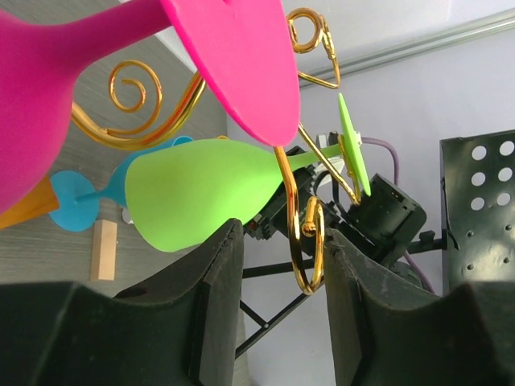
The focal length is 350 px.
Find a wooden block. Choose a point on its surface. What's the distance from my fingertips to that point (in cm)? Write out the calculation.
Where the fingertips would meet: pixel (284, 236), depth ≈ 14.9 cm
Wooden block: pixel (103, 255), depth ≈ 42.9 cm
Ahead = object depth - fingertip depth = 42.9 - 14.9 = 28.0 cm
Right of the fingertips ≈ -23.1 cm
Down from the fingertips ≈ 5.8 cm
Total distance = √(ahead² + right² + down²) = √(28.0² + (-23.1)² + 5.8²) = 36.8 cm
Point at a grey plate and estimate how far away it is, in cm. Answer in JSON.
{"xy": [504, 225], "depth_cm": 58.0}
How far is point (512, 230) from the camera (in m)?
0.584
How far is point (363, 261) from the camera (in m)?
0.102
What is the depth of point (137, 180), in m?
0.253
